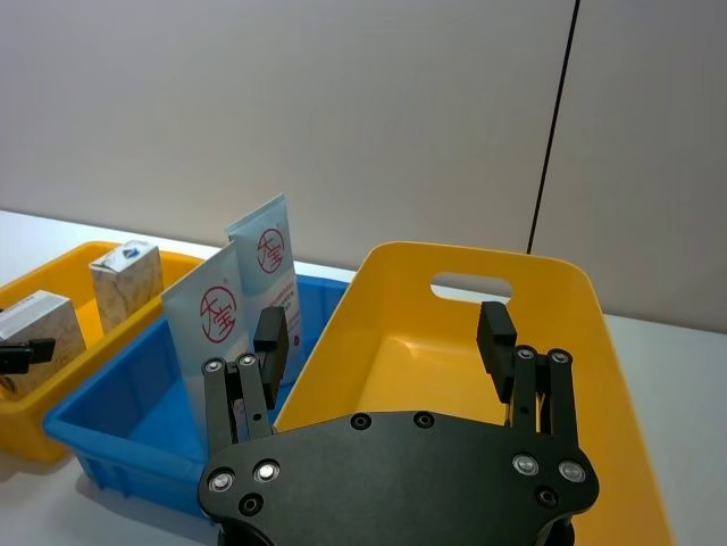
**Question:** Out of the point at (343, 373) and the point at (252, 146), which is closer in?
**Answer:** the point at (343, 373)

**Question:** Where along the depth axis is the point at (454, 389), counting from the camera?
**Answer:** 0.448 m

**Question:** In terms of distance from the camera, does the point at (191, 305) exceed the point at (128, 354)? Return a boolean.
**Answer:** false

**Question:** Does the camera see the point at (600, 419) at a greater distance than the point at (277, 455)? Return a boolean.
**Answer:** true

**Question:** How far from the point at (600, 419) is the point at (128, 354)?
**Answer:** 0.365 m

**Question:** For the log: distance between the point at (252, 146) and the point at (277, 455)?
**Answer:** 0.552 m

